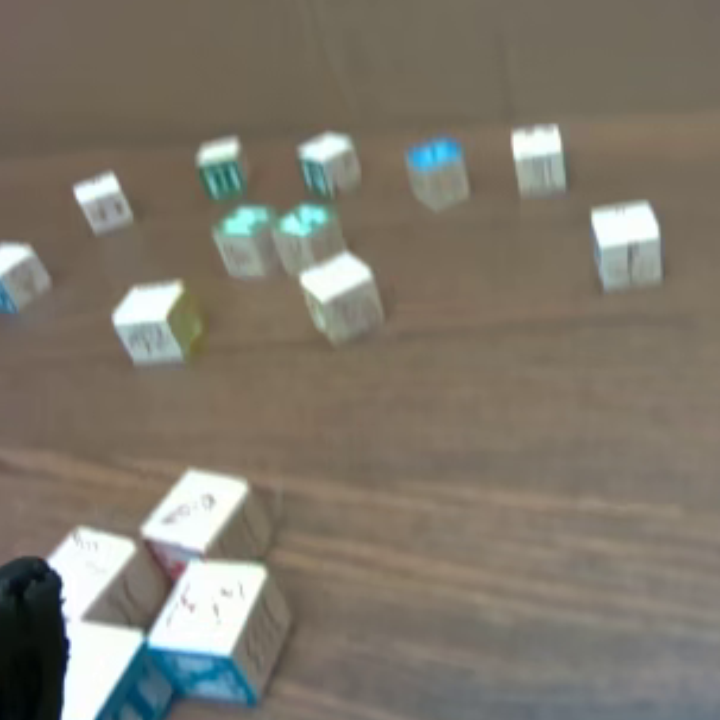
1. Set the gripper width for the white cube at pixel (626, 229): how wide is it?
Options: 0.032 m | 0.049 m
0.032 m
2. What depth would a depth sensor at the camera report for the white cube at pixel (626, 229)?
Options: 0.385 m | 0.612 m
0.385 m
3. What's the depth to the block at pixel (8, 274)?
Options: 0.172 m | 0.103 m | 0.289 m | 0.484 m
0.484 m
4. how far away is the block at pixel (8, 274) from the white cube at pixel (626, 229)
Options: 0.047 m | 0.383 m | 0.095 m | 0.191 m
0.383 m
